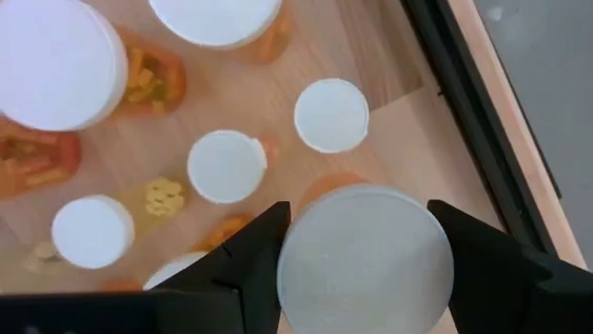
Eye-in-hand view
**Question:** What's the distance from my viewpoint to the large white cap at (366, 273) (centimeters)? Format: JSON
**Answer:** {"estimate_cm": 8.1}

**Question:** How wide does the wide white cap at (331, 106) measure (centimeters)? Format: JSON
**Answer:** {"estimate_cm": 2.6}

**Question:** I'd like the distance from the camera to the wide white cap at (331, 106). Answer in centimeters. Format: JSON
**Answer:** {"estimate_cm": 12.1}

